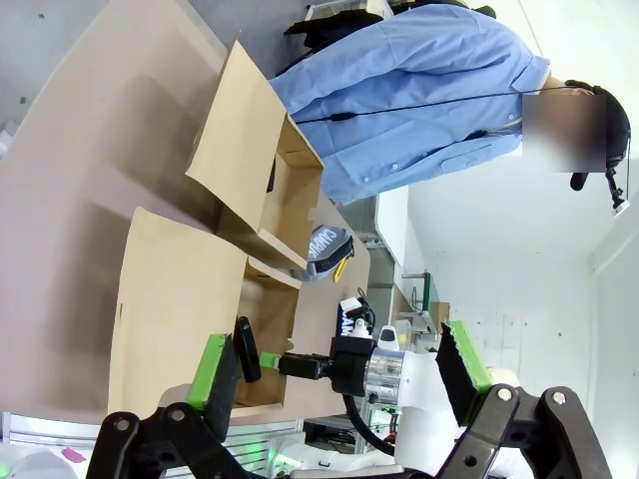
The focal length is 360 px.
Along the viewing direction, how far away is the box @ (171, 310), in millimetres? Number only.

393

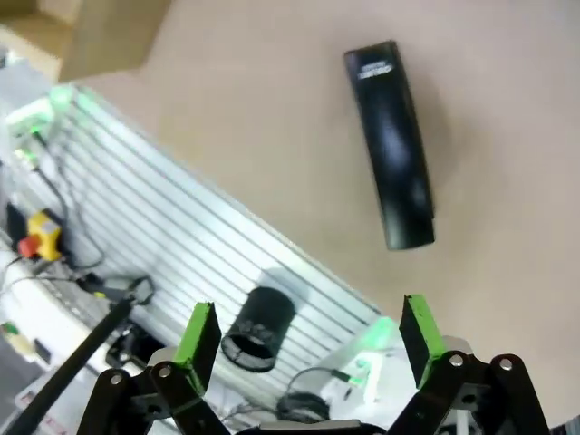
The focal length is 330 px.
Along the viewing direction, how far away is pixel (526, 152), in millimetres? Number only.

175

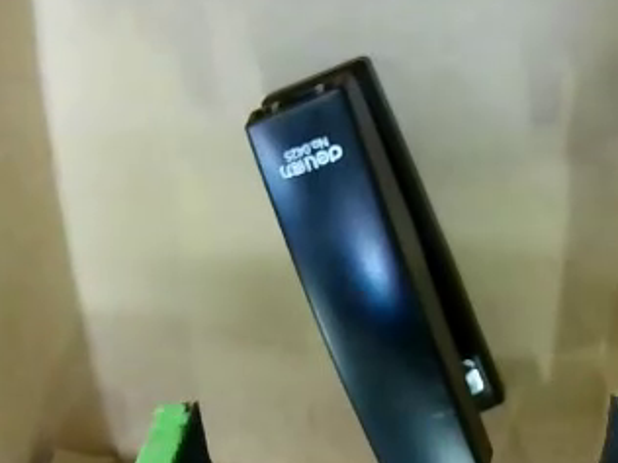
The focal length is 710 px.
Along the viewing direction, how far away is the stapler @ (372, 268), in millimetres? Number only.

174

